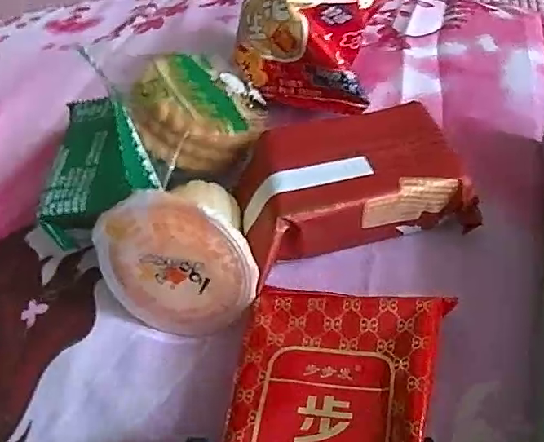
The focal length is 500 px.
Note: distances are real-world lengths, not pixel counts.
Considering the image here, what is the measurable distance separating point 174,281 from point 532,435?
11.0 cm

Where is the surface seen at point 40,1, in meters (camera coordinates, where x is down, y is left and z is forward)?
(-0.214, 0.214, 0.403)

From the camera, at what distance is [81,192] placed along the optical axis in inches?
6.29

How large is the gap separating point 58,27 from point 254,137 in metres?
0.224

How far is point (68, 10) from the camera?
1.067 feet

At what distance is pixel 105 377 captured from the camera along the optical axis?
143 mm

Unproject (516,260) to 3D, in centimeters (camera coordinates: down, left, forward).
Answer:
(1.0, -7.9, 14.9)

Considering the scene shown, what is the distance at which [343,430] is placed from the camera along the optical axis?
4.05 inches

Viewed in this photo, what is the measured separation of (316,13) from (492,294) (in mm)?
124

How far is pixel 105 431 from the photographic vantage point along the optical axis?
0.432 feet

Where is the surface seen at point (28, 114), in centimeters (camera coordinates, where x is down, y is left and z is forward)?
(-6.0, 12.6, 23.7)

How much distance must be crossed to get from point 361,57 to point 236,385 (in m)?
0.170

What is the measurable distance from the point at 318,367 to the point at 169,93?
0.329 ft

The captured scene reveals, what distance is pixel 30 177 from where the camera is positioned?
20.8 centimetres

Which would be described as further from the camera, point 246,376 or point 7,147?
point 7,147

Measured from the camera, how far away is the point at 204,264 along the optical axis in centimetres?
13.9

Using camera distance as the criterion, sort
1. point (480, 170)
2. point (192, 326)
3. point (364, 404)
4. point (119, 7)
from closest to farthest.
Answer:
point (364, 404) → point (192, 326) → point (480, 170) → point (119, 7)

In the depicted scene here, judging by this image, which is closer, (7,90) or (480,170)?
(480,170)

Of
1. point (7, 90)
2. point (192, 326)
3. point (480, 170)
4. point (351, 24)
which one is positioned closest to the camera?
point (192, 326)

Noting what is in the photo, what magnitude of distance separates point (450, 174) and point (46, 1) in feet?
1.354

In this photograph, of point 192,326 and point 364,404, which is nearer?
point 364,404

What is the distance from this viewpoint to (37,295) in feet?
0.546

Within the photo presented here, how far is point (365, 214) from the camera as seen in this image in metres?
0.147
